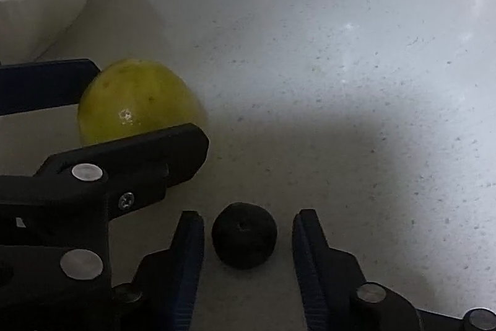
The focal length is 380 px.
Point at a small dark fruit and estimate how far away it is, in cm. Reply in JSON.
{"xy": [243, 233], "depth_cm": 11.9}
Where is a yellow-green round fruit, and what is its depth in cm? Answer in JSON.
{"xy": [134, 96], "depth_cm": 12.7}
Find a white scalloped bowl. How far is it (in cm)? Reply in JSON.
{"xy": [13, 26], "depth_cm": 16.4}
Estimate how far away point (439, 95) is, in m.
0.161
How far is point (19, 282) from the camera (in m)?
0.048
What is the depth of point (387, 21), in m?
0.200
